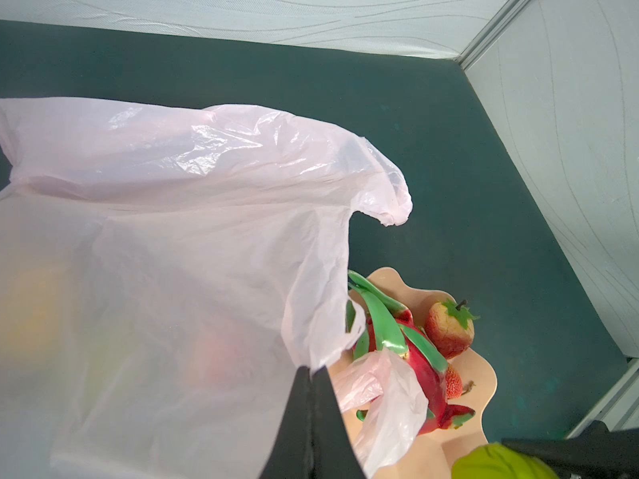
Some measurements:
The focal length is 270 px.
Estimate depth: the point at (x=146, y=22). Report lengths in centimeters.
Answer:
About 37.0 centimeters
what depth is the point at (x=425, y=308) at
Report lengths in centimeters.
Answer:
About 35.6 centimeters
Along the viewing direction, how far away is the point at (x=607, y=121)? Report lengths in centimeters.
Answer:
About 51.4 centimeters
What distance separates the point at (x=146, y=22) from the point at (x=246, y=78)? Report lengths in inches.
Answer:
About 6.0 inches
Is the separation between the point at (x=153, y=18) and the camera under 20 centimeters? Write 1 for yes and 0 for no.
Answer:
0
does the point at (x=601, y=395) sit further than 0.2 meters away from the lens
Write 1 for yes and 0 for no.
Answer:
1
